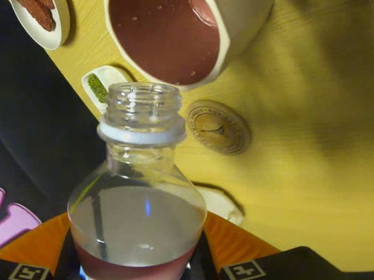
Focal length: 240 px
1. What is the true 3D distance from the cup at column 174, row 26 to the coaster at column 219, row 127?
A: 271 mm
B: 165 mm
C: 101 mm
B
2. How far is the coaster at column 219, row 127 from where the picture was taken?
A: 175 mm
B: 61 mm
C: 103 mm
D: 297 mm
D
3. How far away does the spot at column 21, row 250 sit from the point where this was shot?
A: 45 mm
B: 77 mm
B
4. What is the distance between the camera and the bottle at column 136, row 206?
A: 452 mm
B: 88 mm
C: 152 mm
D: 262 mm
B
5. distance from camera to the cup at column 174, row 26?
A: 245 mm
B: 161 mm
B
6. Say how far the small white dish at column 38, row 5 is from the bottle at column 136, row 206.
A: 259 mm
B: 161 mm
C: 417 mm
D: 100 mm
C
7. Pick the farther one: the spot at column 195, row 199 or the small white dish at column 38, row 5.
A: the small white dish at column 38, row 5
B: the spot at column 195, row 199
A
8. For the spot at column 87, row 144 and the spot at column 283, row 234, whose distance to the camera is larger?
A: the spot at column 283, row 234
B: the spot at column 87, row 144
B
